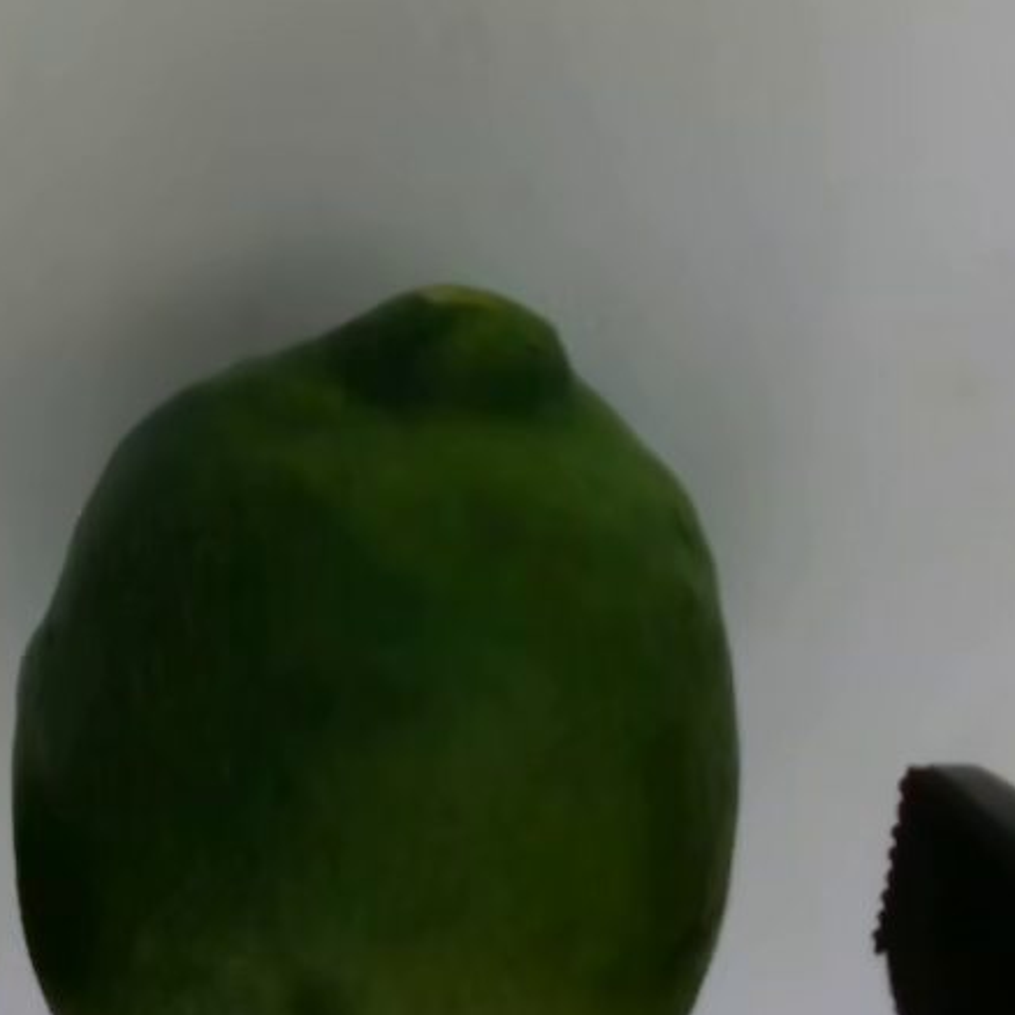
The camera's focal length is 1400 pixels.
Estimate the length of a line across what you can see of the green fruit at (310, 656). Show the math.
Actual size ≈ 5.4 cm
Edge pixels: (26, 656), (726, 656)
Apparent size = 726 - 26 = 700 px
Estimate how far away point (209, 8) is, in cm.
13.3
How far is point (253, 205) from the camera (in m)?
0.138
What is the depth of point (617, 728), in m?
0.096
